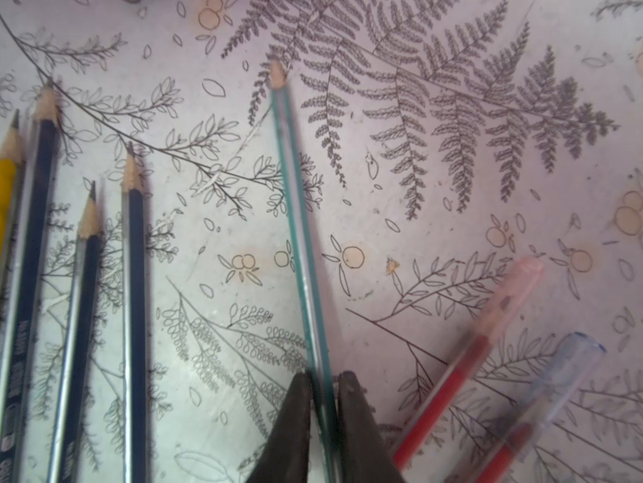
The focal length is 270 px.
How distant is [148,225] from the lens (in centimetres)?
10.5

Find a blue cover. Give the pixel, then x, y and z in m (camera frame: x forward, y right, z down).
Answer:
[580,355], at (0.104, 0.099, 0.040)

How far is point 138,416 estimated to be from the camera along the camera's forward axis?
0.099 meters

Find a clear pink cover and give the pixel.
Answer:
(520, 284)

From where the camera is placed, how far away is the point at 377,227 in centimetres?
10.6

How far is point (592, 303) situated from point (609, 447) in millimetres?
50

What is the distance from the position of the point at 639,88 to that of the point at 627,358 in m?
0.101

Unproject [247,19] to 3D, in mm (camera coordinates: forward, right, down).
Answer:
(109, -30, -84)

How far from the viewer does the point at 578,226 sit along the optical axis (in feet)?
0.349

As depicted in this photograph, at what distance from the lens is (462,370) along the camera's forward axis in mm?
103

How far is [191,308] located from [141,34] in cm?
10.4

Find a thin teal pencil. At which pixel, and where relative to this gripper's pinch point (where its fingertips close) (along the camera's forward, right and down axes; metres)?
[295, 218], offset (0.008, -0.011, -0.058)

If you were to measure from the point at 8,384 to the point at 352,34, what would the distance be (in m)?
0.177

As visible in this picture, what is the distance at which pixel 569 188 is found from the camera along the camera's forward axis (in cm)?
10.7

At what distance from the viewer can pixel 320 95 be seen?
10.8cm

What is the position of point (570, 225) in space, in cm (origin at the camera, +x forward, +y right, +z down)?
(10.6, 9.9, -0.6)

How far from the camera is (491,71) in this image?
0.357 feet
